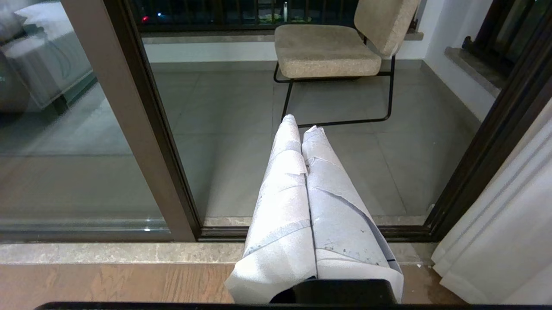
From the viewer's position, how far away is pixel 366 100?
1860 mm

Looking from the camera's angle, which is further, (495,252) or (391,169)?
(391,169)

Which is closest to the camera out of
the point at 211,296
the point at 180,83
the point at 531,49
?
the point at 531,49

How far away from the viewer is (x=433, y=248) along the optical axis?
41.60 inches

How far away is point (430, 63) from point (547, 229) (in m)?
1.843

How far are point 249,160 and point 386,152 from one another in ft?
2.420

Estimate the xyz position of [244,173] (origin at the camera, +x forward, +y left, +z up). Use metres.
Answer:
(1.413, 0.159, -0.067)

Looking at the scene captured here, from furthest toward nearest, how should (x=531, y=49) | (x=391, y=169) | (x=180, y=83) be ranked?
(x=180, y=83), (x=391, y=169), (x=531, y=49)

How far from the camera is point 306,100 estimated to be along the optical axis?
1.857m

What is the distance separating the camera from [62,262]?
1.034m

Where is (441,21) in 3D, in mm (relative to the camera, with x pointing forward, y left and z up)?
(1964, -1186, 990)

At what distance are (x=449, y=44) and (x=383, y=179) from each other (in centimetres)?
123.6

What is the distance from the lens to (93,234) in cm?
106.9

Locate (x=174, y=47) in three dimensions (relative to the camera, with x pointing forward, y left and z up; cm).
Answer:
(216.6, 79.0, 88.3)

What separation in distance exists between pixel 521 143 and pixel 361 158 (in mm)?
838

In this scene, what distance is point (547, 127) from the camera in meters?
0.570

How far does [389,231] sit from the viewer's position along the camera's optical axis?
1108 millimetres

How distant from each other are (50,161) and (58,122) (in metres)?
0.341

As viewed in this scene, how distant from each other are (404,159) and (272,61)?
51.64 inches

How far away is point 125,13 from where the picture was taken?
583 millimetres

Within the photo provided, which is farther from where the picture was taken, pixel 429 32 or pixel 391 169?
pixel 429 32

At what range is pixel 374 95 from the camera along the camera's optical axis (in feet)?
6.199

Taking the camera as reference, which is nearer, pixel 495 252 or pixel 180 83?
pixel 495 252
